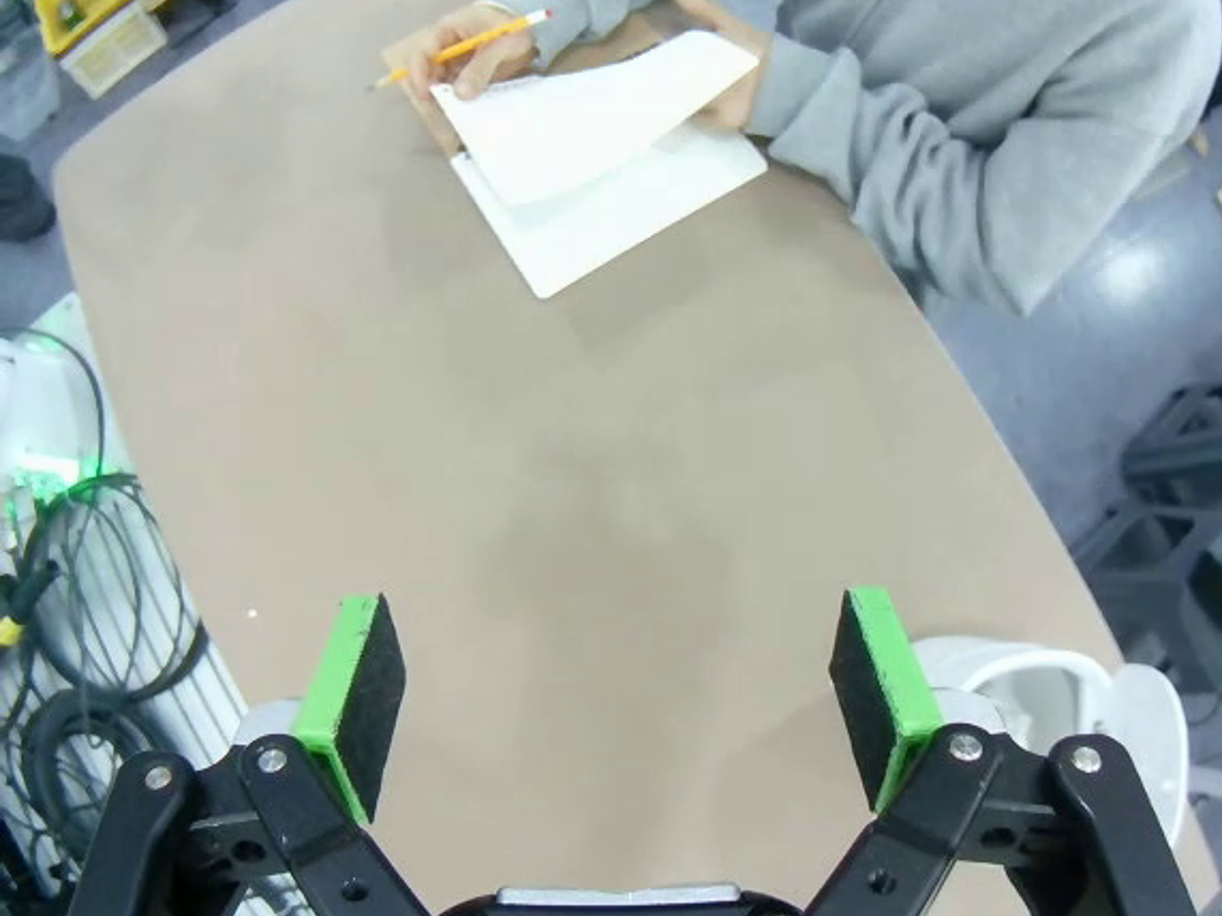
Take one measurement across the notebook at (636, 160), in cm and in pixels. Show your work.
Real size: about 22.0 cm
Edge pixels: (471, 196), (743, 137)
Size in the image = sqrt((743 - 471)^2 + (196 - 137)^2) = 278 px
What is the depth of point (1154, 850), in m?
0.073
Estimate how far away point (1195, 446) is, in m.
1.310
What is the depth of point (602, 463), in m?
0.543
